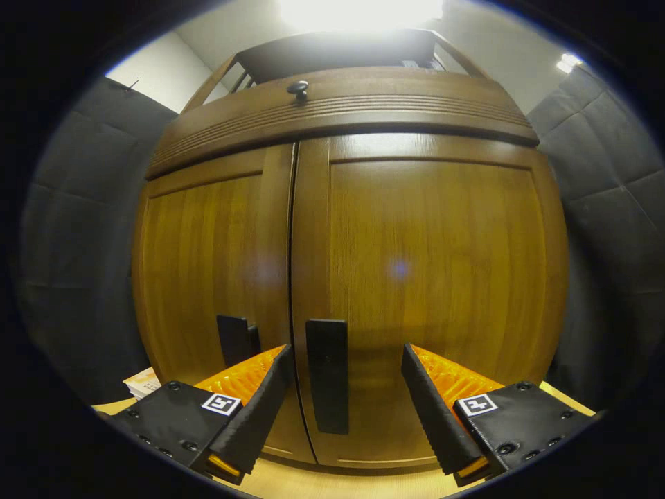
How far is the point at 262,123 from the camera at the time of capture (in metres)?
0.209

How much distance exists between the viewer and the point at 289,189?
0.196m

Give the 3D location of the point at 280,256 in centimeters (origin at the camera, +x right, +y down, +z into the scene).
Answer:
(-4.6, 0.6, 19.1)

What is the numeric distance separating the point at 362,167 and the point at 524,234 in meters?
0.165

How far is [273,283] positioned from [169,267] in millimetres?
154

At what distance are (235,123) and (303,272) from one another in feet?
0.744

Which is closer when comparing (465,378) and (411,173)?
(465,378)

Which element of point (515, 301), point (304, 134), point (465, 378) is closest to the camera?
point (465, 378)

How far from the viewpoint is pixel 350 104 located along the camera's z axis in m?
0.188

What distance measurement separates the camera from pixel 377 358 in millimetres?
166

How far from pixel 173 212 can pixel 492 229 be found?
350 mm

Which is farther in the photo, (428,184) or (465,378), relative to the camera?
(428,184)

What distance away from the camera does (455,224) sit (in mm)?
163

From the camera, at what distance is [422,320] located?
0.162m

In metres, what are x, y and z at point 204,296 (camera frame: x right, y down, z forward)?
(-0.138, 0.056, 0.205)

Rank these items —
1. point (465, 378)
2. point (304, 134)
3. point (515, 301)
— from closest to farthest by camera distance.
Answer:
point (465, 378)
point (515, 301)
point (304, 134)

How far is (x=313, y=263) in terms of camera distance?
0.184 metres

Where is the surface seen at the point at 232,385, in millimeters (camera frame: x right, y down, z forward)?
(-54, 79, 87)

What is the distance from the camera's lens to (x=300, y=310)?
0.182m

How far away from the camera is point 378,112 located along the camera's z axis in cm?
18.0

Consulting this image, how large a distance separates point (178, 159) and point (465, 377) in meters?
0.396

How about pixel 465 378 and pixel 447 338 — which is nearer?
pixel 465 378

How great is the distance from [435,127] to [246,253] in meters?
0.229
